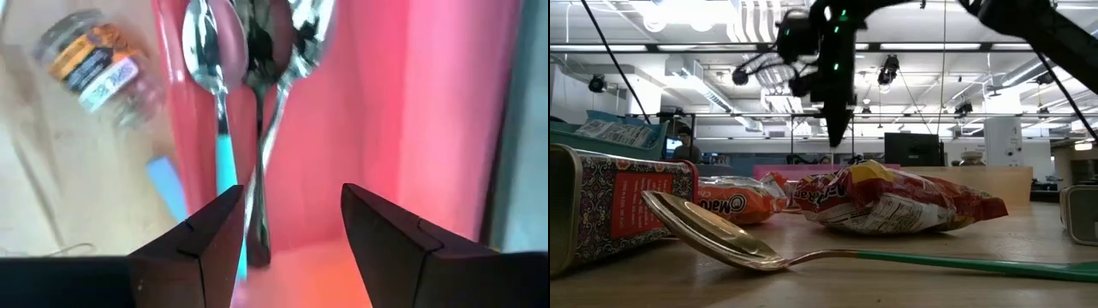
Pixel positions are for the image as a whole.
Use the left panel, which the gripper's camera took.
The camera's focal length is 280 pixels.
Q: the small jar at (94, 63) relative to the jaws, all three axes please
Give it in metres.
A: The small jar at (94, 63) is 0.095 m left, 0.049 m up and 0.042 m forward.
